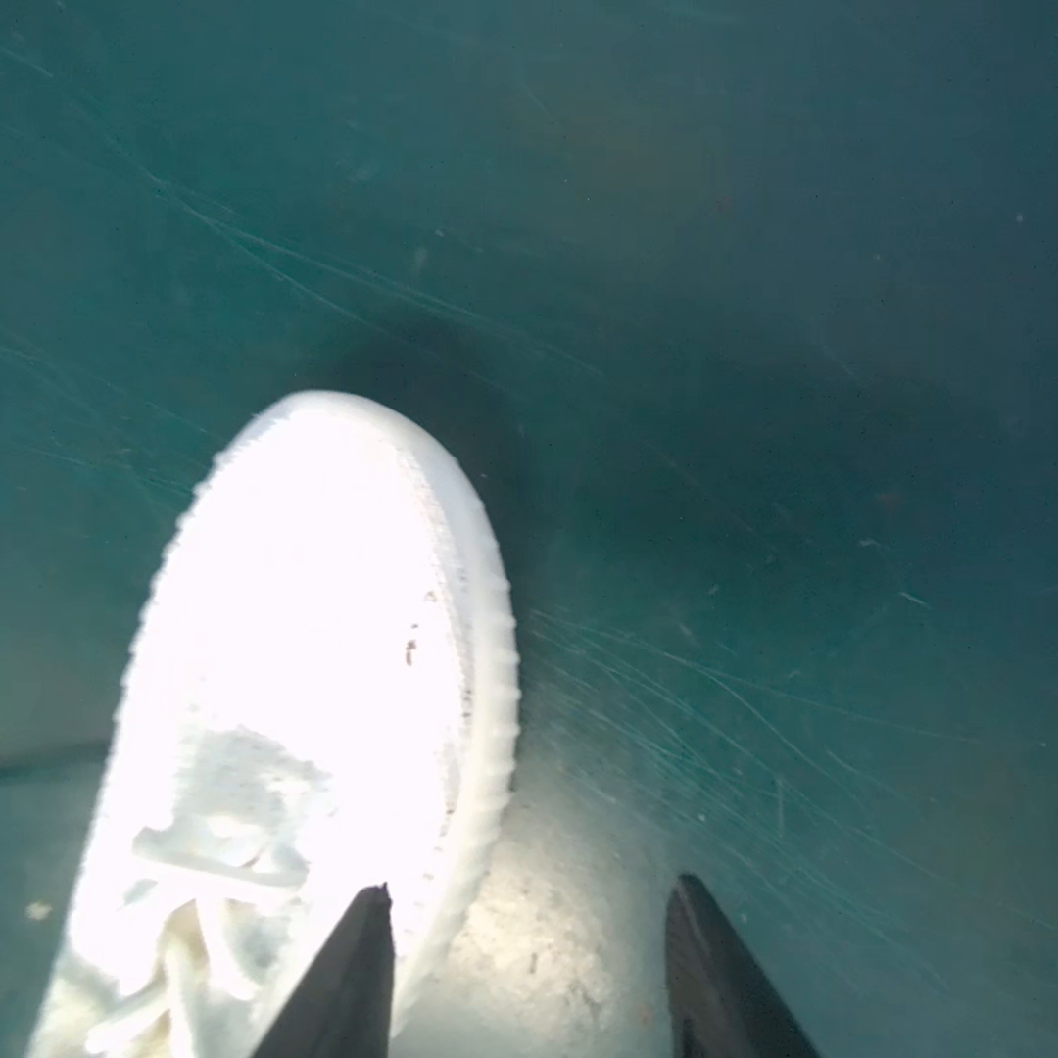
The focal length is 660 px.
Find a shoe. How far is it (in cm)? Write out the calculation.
Pixel: (319, 692)
Endpoints: (106, 767), (484, 869)
Size in pixels = √((484 − 106)² + (869 − 767)²) = 392 px
Actual size ≈ 8.5 cm
Distance = focal length × actual size / size in pixels = 660 × 8.5 / 392 = 14.3 cm
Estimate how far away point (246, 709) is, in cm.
13.9
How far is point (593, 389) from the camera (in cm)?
16.4
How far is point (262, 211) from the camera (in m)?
0.165
